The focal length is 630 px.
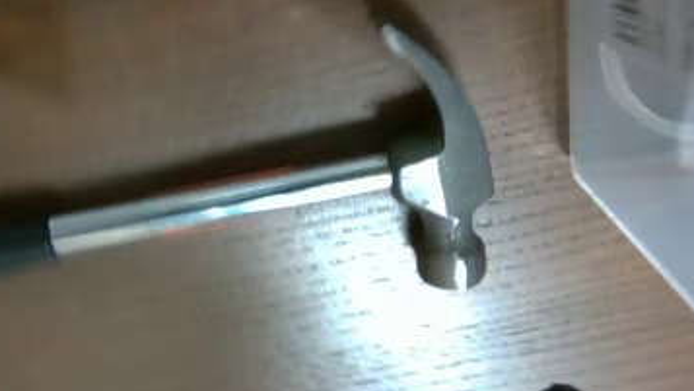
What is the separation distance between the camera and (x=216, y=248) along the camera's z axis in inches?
6.23

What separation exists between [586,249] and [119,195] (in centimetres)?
12.1

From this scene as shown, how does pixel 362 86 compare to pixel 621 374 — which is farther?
pixel 621 374

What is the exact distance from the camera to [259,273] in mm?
163

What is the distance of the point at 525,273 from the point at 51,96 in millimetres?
128

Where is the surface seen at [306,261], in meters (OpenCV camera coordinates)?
(-0.011, 0.017, 0.164)

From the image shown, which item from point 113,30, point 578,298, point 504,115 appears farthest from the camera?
point 578,298

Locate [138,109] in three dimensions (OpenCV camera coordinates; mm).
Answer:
(-48, -20, 140)

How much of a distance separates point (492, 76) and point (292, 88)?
46 mm

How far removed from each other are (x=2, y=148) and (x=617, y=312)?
167 millimetres

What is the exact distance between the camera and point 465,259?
0.522 feet

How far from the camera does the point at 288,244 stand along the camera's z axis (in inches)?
6.33

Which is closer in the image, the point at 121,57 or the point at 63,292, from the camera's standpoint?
the point at 121,57

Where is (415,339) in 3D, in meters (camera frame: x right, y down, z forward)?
(0.018, 0.040, 0.179)

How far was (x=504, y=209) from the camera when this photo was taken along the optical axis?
6.52 inches

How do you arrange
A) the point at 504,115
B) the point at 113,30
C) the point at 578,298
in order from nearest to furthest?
the point at 113,30 < the point at 504,115 < the point at 578,298

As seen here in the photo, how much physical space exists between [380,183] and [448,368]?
64 mm

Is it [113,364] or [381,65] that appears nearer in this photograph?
[381,65]

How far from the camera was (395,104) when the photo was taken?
0.490ft

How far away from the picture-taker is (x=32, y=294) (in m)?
0.15

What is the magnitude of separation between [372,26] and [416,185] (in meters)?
0.04

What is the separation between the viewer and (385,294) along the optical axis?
17.1 cm

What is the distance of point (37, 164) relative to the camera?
142 millimetres
